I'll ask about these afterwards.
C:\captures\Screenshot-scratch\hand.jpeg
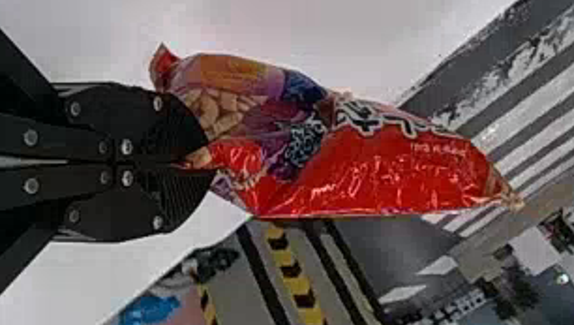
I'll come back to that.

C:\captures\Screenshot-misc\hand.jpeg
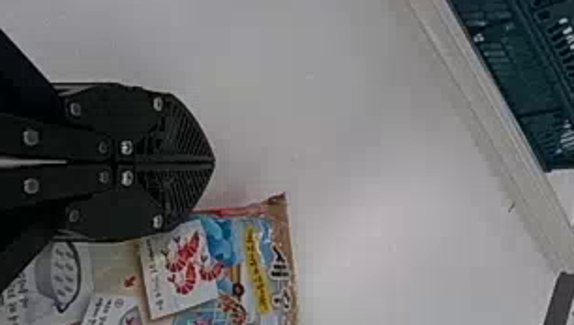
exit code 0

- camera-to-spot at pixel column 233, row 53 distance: 0.26 m
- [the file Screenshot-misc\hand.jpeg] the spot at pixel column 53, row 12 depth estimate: 0.21 m
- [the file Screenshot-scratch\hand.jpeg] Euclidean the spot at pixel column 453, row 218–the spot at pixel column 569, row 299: 10.96 m
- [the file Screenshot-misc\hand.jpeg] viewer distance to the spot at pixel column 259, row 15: 0.28 m
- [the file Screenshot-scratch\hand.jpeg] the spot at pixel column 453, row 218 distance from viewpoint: 4.47 m
